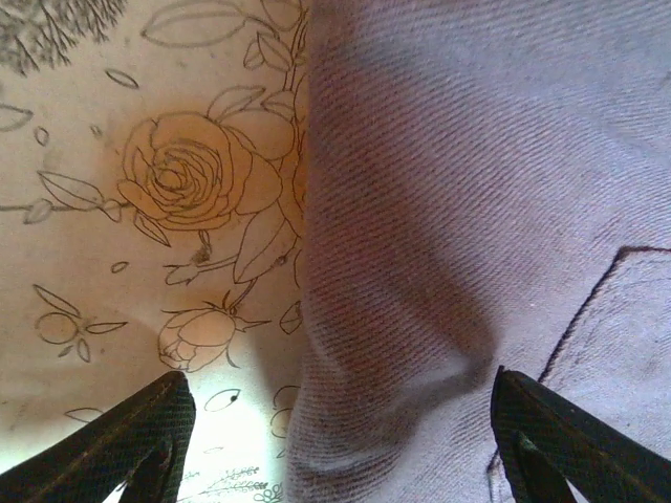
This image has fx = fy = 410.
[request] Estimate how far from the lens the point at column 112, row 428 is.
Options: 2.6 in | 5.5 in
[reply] 2.6 in
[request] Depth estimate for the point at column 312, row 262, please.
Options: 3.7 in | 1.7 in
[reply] 3.7 in
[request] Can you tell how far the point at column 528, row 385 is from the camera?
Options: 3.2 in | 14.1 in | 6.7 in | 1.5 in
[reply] 3.2 in
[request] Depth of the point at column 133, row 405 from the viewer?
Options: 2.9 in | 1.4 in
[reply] 2.9 in
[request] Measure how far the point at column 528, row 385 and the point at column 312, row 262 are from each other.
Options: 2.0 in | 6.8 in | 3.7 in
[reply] 2.0 in
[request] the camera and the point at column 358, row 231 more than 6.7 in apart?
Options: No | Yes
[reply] No
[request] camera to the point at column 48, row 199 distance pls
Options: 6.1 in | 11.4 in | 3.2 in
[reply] 3.2 in
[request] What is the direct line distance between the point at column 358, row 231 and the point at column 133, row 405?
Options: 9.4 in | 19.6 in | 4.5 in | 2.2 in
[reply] 2.2 in
